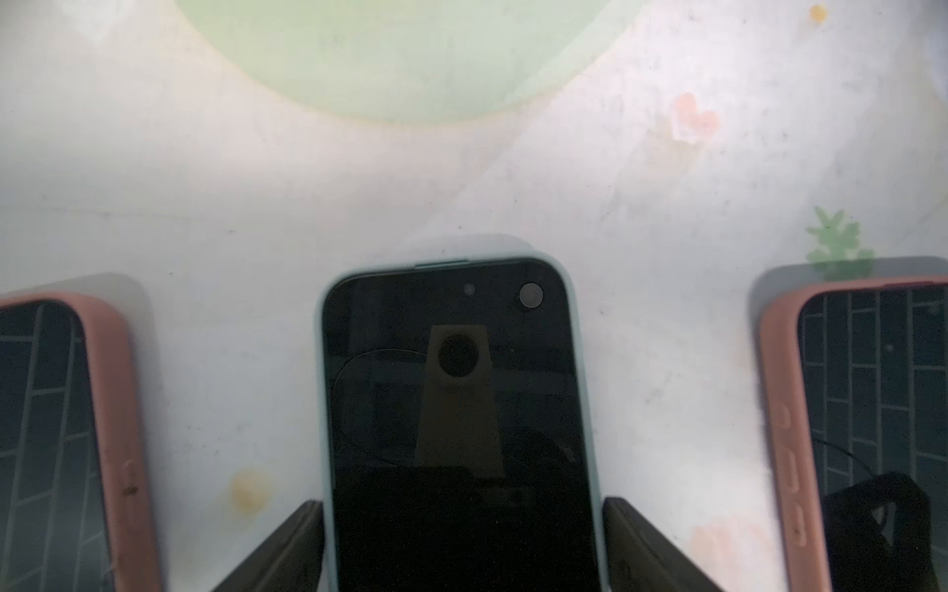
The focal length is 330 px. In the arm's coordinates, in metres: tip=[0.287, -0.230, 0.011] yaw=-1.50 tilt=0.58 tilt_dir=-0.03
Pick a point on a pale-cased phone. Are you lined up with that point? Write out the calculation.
Pale-cased phone: at (457, 410)
Where the gripper would land: (463, 504)
Gap right in the picture ≈ -0.002 m
Gap up in the picture ≈ 0.026 m
Picture right, in the arm's axes = (cos(yaw), sin(yaw)) = (cos(-1.50), sin(-1.50)) = (0.071, -0.997)
Picture up, in the arm's axes = (-sin(yaw), cos(yaw)) = (0.997, 0.071)
Move = gap right · picture right + gap up · picture up = -0.002 · (0.071, -0.997) + 0.026 · (0.997, 0.071) = (0.026, 0.004) m
New position = tip + move = (0.287, -0.230) + (0.026, 0.004) = (0.313, -0.226) m
Distance to move = √(0.026² + 0.004²) = 0.026 m
Lined up (within 0.02 m)? 0.026 ≥ 0.02, so no
